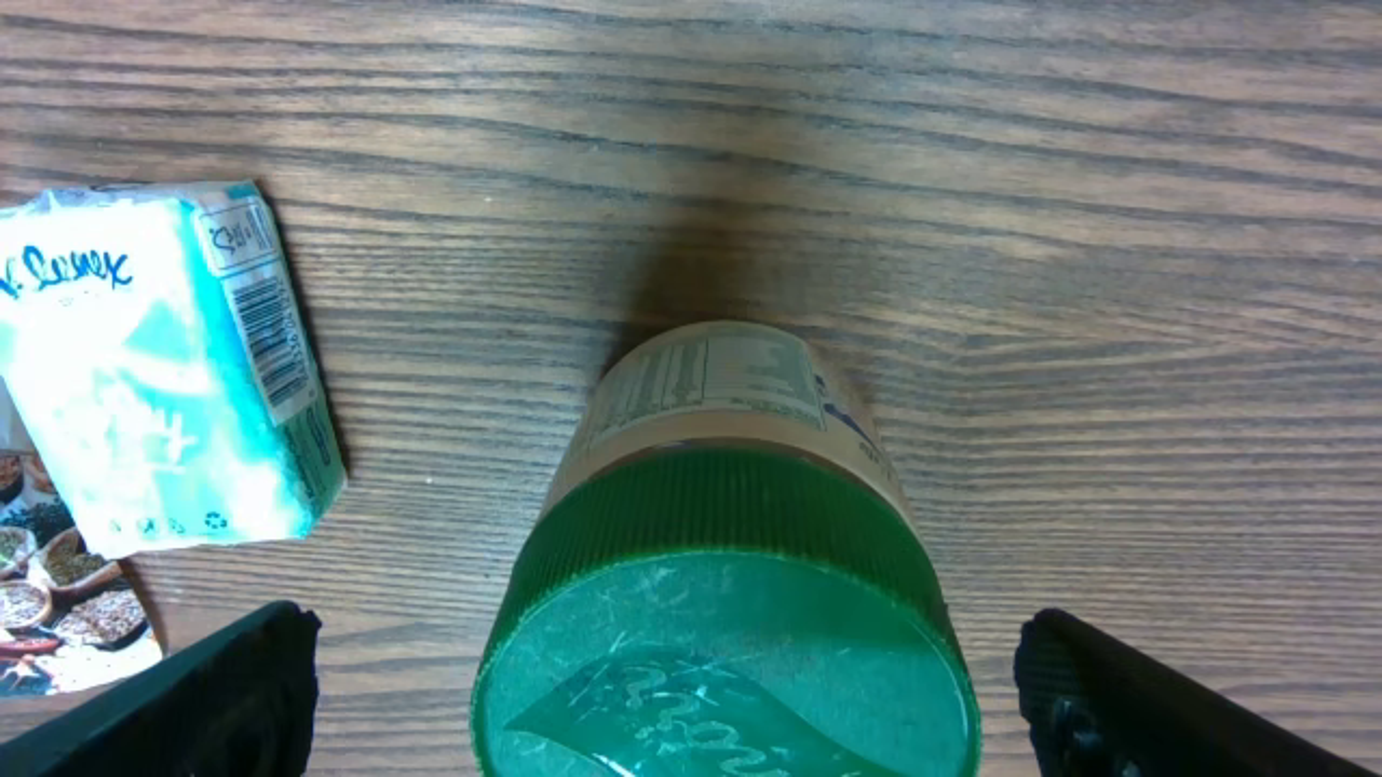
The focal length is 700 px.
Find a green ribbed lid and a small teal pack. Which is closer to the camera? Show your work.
Green ribbed lid: at (722, 639), depth ≈ 7.9 cm
Small teal pack: at (156, 352), depth ≈ 13.6 cm
Depths: 7.9 < 13.6
Closer: green ribbed lid
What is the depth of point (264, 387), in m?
0.145
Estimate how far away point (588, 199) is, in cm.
14.6
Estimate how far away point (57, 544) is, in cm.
17.3
